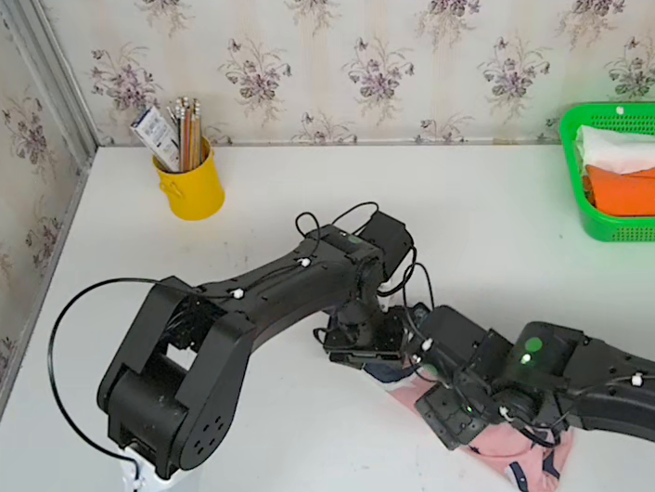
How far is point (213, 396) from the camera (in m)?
0.506
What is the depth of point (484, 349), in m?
0.626
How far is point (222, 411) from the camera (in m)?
0.526
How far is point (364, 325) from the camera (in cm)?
80.3
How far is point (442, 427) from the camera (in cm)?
74.0
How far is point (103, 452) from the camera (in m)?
0.482
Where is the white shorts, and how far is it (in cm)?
(622, 154), 112.4 cm
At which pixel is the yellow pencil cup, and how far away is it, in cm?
(197, 194), 106.2 cm
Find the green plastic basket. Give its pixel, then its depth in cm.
(610, 227), 103.8 cm
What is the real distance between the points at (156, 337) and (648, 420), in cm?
37.9
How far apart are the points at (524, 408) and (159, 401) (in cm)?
29.1
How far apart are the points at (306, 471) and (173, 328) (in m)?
0.471
